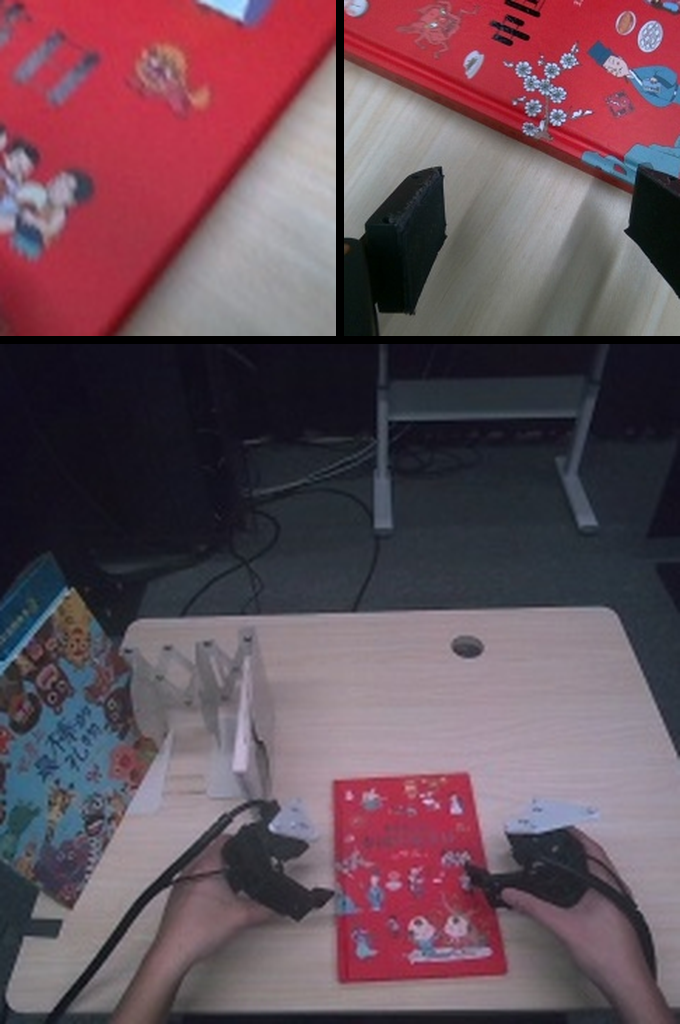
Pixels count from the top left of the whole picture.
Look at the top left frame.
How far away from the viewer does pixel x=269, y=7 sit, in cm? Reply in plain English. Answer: 14.6 cm from the camera.
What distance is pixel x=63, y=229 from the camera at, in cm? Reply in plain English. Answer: 11.6 cm, roughly.
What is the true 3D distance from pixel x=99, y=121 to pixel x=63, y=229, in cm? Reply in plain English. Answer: Estimated: 2.3 cm.
